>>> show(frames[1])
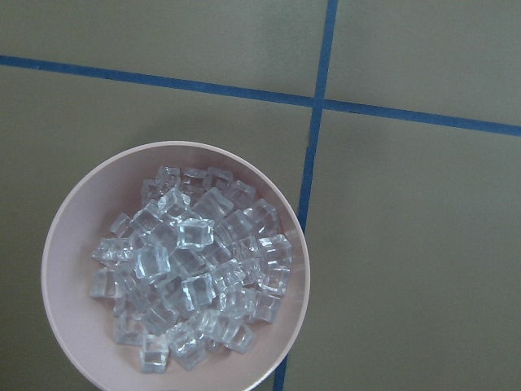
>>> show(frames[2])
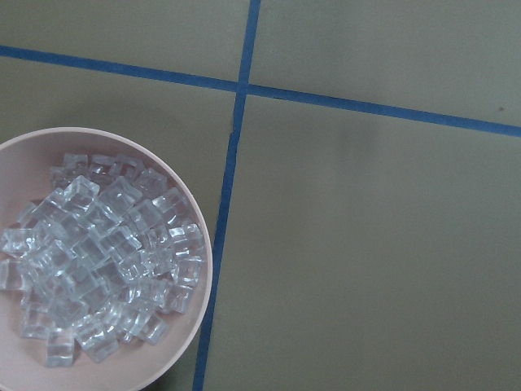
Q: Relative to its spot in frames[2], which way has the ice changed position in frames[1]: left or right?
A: right
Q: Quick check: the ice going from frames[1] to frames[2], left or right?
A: left
